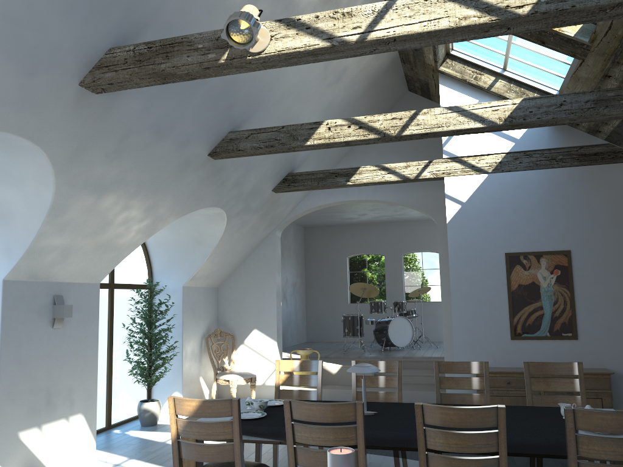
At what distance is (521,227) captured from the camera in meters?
6.58

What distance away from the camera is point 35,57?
11.0 feet

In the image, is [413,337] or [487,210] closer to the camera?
[487,210]

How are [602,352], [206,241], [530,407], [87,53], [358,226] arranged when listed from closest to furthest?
[87,53], [530,407], [602,352], [206,241], [358,226]

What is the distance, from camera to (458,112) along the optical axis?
499cm

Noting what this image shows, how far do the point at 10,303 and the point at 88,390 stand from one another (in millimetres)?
1439

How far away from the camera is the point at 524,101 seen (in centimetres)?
484

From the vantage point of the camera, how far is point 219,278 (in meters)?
8.69

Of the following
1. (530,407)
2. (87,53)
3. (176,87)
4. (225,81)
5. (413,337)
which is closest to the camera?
(87,53)

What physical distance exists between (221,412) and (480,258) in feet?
14.5

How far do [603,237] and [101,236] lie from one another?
5593 mm

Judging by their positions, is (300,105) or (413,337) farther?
(413,337)

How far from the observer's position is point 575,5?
2915mm

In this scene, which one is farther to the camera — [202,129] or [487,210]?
[487,210]

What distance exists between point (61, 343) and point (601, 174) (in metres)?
6.30

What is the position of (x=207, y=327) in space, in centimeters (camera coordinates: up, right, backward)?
(-148, -164, -852)

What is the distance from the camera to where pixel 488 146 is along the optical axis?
22.3 ft

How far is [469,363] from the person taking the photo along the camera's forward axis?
4751 mm

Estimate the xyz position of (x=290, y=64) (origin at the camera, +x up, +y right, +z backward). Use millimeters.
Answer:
(1099, -137, -3513)

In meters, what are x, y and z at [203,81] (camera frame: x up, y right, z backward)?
(1.32, -0.94, -4.70)

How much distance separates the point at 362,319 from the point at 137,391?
5.13 metres

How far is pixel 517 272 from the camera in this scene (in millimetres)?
6536

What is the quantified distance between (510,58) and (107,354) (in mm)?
6165
